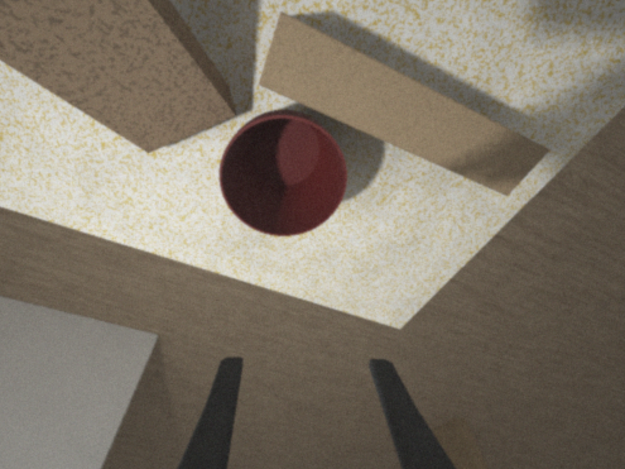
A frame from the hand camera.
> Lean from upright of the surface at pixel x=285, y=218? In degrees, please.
7
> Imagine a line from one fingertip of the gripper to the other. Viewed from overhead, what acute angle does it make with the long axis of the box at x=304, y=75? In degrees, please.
20
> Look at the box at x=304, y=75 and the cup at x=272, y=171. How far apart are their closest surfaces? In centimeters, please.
0.6
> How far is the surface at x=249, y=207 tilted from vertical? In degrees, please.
7
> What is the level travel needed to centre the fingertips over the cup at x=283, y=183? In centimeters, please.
1.2
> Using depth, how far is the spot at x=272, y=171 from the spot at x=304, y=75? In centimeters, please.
10.3
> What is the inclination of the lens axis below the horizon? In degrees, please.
56
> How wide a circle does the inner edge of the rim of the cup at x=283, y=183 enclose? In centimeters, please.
8.6
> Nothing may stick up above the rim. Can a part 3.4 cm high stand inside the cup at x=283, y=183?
yes
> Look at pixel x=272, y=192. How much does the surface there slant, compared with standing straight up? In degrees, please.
16
